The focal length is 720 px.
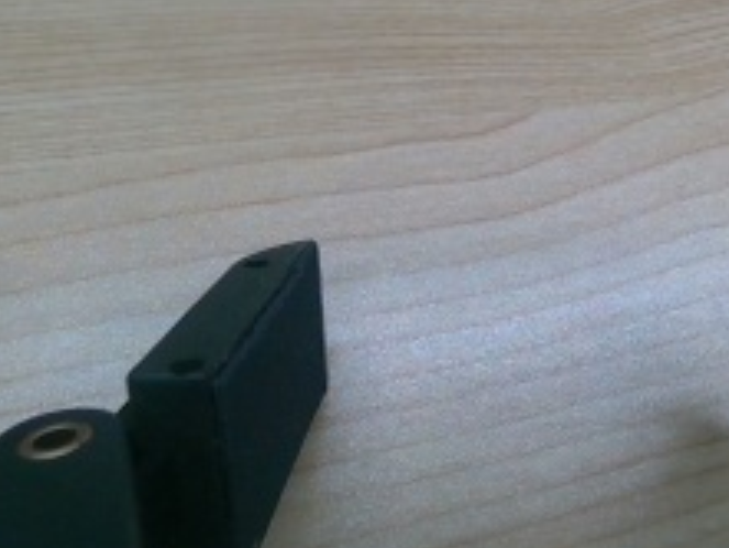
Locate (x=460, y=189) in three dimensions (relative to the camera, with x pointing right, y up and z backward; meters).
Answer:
(0.018, 0.016, -0.131)

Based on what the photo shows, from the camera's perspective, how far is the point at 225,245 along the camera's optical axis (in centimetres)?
12.6

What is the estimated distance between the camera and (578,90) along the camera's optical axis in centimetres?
14.2

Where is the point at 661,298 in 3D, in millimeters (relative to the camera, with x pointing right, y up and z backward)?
(52, -4, -120)

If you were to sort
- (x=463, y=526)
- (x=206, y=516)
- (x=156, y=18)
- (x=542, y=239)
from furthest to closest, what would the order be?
(x=156, y=18) → (x=542, y=239) → (x=463, y=526) → (x=206, y=516)

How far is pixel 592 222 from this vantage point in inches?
5.01

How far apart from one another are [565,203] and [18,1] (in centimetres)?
11.5

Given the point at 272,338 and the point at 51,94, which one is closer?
the point at 272,338

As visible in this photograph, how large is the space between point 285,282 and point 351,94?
6.8 centimetres

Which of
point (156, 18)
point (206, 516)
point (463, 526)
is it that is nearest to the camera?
point (206, 516)

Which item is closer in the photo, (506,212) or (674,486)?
(674,486)

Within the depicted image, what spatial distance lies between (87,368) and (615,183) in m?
0.096

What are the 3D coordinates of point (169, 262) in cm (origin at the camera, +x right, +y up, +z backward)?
(-3.1, 0.2, -12.4)

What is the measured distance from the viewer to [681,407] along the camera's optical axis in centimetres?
11.1

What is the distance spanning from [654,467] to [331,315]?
0.057 meters

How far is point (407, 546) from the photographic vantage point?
103mm

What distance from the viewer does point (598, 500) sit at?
0.344 ft

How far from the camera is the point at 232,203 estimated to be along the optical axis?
13.0cm

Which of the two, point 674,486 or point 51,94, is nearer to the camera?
point 674,486

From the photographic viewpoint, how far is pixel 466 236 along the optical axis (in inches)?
4.97

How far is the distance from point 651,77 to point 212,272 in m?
0.097

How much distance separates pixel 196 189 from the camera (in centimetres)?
13.1

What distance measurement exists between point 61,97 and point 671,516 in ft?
0.422
